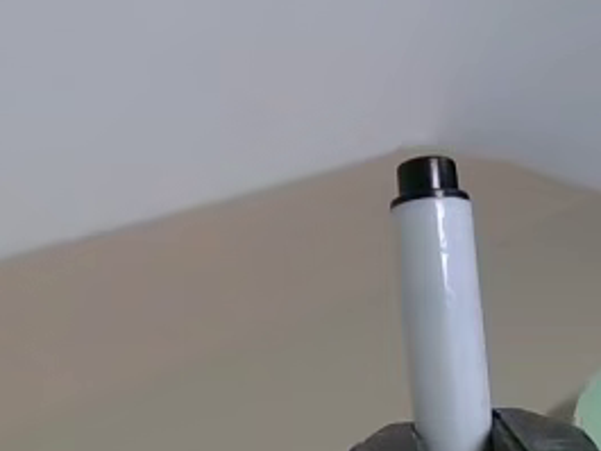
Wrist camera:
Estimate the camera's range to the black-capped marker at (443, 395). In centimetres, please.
9.2 centimeters.
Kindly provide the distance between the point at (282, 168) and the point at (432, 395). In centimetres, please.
67.0 centimeters.
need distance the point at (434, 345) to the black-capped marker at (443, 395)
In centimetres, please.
0.5 centimeters.
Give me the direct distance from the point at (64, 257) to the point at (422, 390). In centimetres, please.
52.3 centimeters.
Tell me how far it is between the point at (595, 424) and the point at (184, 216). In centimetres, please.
36.8 centimeters.
